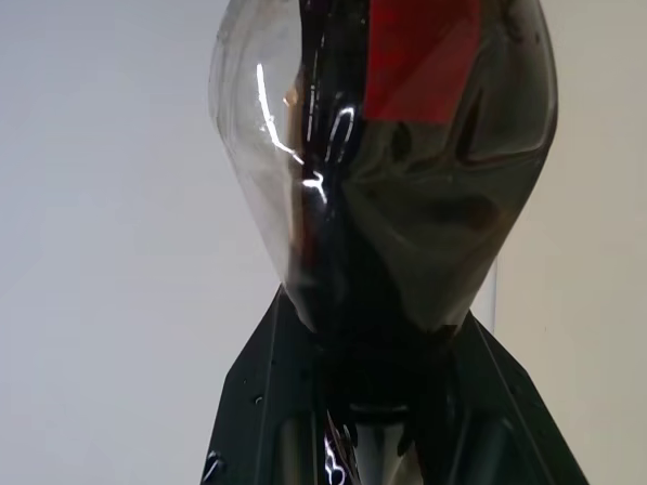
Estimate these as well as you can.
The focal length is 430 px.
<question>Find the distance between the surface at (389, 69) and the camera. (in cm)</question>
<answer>about 6.2 centimeters</answer>
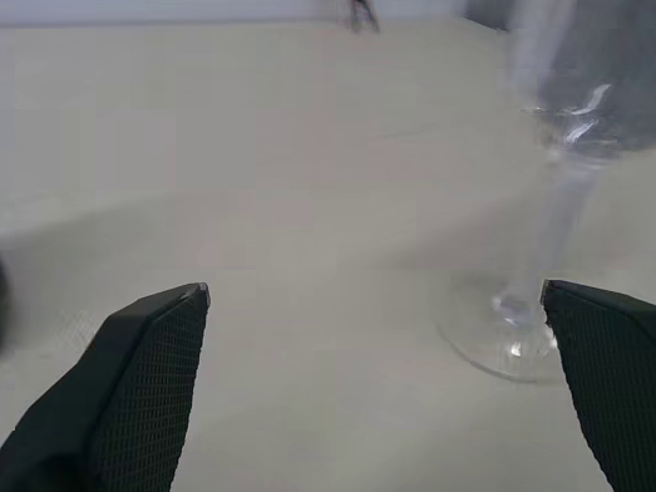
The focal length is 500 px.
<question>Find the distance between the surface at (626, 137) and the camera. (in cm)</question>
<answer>about 15.8 centimeters</answer>
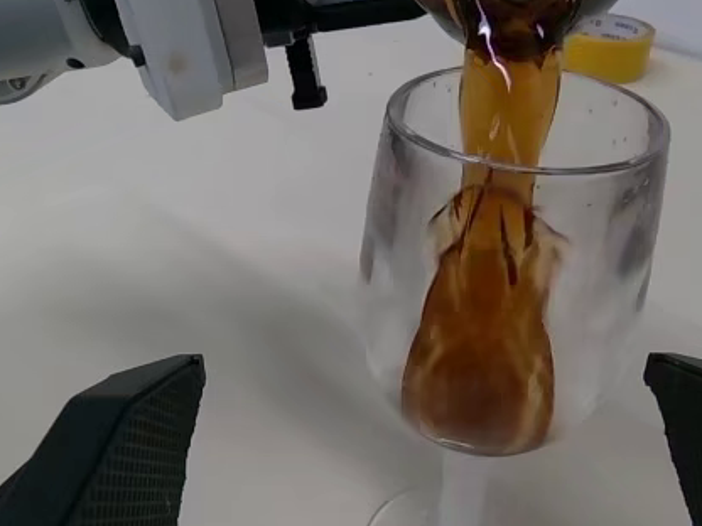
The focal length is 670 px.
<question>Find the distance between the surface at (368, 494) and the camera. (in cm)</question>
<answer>about 26.7 centimeters</answer>
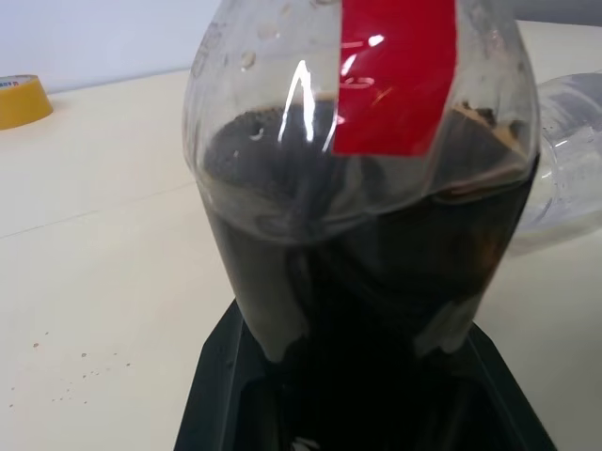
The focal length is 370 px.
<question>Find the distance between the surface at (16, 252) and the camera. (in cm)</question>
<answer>about 22.2 centimeters</answer>
